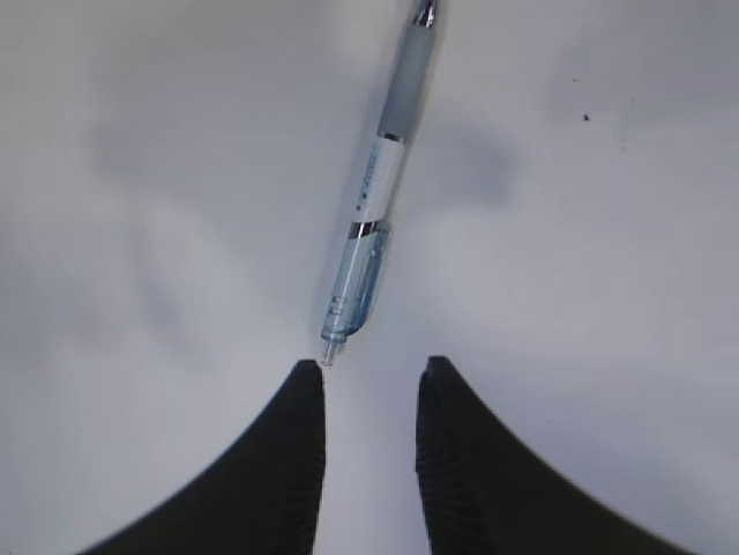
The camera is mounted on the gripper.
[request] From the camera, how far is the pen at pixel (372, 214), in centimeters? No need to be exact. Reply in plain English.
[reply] The camera is separated from the pen at pixel (372, 214) by 22 centimeters.
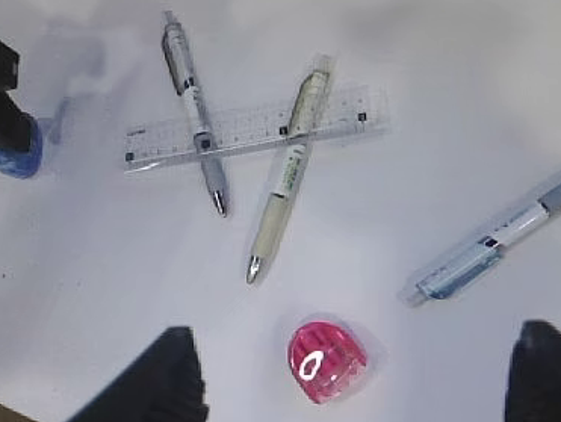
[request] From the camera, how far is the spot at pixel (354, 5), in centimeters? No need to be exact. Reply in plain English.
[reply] The camera is separated from the spot at pixel (354, 5) by 47 centimeters.
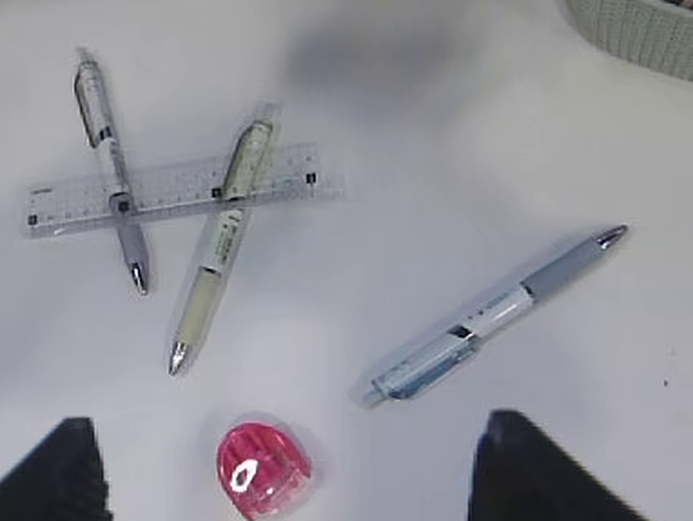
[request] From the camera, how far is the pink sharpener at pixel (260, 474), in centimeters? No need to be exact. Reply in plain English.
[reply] The camera is separated from the pink sharpener at pixel (260, 474) by 40 centimeters.
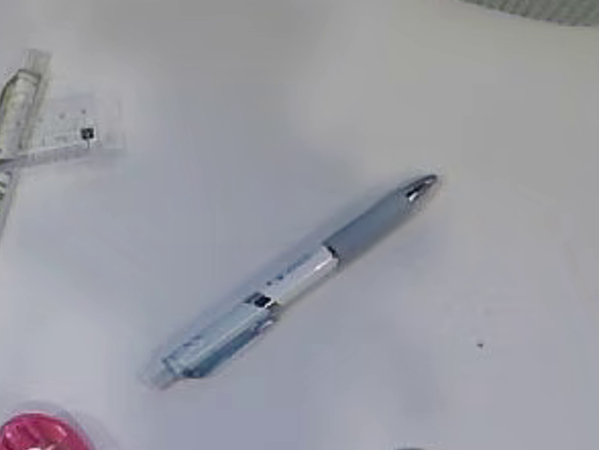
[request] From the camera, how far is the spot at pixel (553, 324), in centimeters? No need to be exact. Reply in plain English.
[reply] The camera is separated from the spot at pixel (553, 324) by 42 centimeters.
